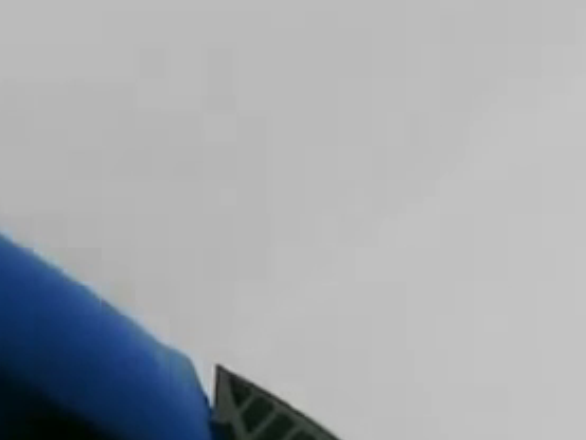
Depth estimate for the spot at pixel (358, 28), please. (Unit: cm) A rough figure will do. around 54 cm
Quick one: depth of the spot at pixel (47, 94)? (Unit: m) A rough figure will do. around 0.55 m
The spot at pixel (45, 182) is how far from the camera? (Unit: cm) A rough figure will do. around 57 cm
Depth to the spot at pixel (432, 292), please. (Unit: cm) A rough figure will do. around 56 cm
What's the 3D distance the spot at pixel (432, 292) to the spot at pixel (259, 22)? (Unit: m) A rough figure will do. around 0.19 m
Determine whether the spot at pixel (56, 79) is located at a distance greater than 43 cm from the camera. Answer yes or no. yes
